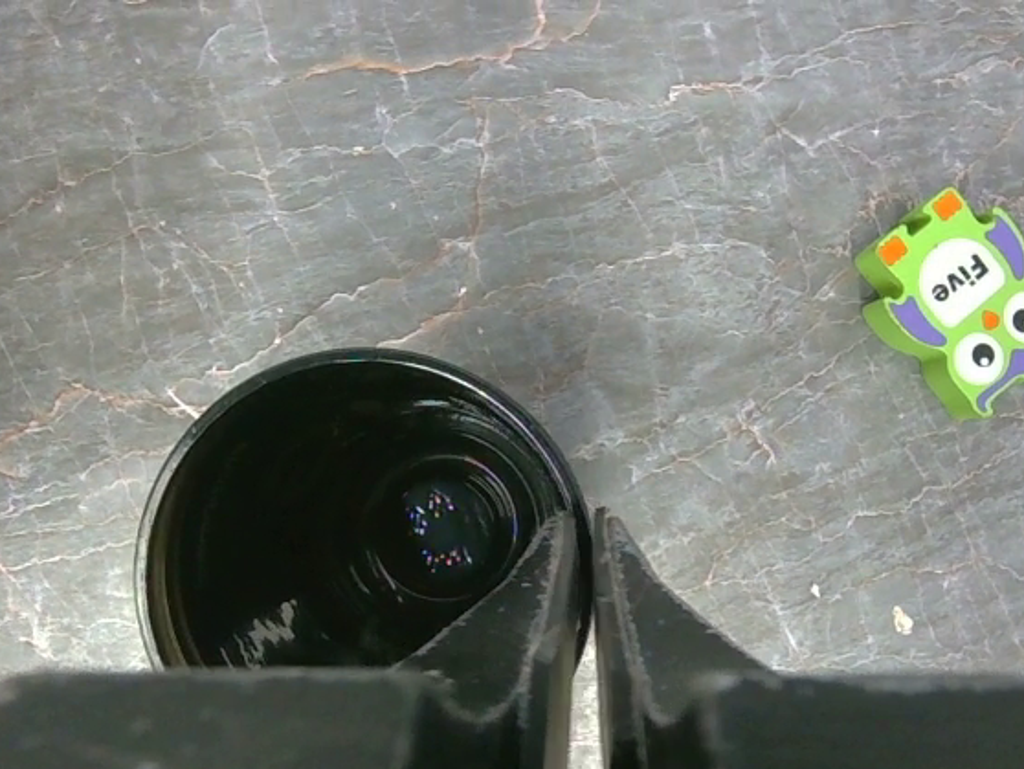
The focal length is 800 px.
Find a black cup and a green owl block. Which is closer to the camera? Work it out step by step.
Black cup: pixel (360, 487), depth ≈ 21.9 cm
Green owl block: pixel (966, 312), depth ≈ 26.6 cm
Depths: 21.9 < 26.6
Answer: black cup
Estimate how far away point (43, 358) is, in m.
0.26
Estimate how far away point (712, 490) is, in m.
0.28
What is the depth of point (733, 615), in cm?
27.7
